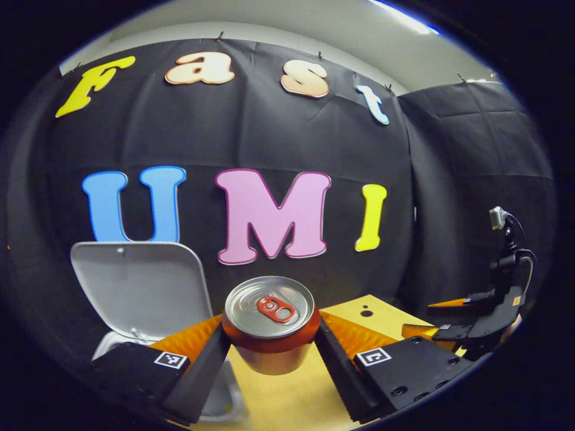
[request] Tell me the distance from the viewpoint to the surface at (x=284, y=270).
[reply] 23.7 in
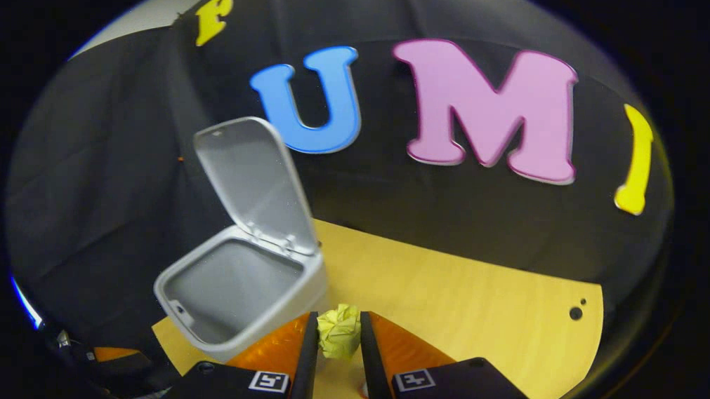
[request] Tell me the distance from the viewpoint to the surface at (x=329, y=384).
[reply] 11.1 in
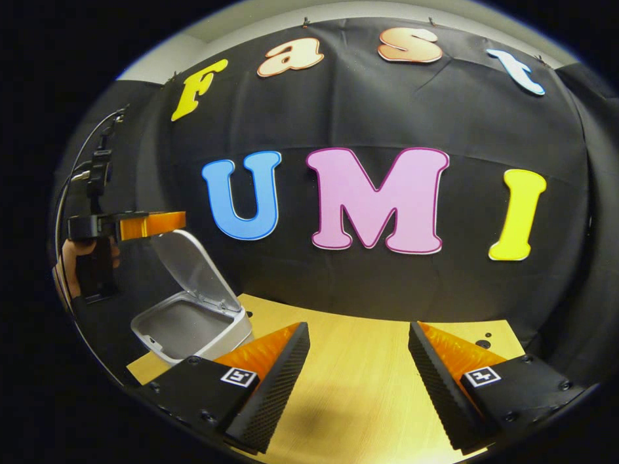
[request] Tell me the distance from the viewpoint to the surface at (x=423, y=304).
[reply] 21.8 in
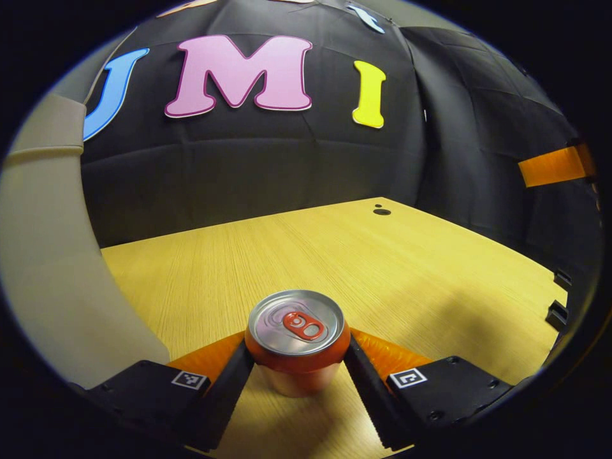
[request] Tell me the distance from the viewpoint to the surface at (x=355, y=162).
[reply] 24.4 in
